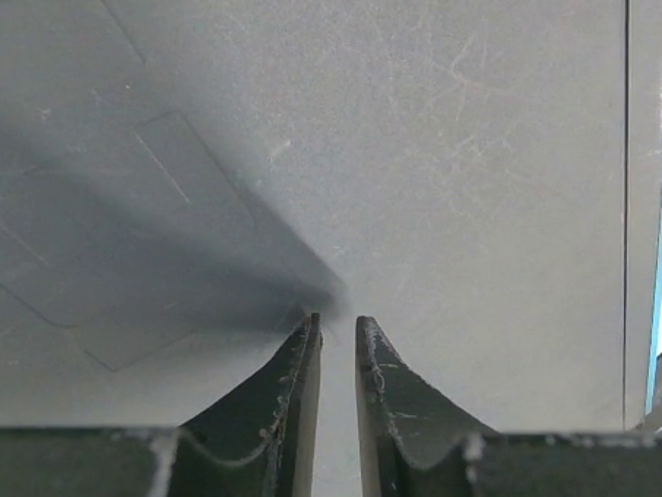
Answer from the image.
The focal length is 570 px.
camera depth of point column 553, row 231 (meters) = 0.182
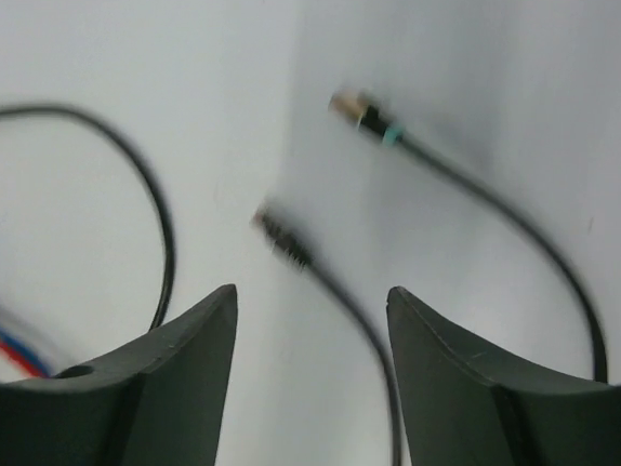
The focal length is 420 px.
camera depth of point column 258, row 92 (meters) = 0.258
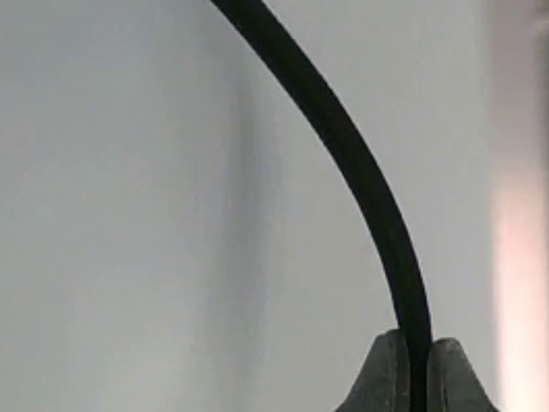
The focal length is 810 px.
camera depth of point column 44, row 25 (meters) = 0.230
